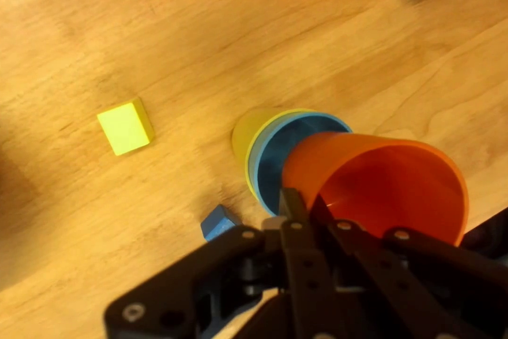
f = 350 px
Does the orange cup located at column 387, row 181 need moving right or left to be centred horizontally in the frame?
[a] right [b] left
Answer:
[b]
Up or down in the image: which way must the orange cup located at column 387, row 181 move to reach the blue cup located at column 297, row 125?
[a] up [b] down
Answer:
[a]
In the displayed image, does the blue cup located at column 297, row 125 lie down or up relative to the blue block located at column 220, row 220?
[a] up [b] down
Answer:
[a]
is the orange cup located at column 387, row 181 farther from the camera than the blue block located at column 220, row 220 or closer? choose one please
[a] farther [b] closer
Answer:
[b]
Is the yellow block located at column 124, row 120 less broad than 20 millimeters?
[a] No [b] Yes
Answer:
[a]
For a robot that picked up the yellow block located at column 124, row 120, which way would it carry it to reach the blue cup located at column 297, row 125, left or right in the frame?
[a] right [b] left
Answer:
[a]
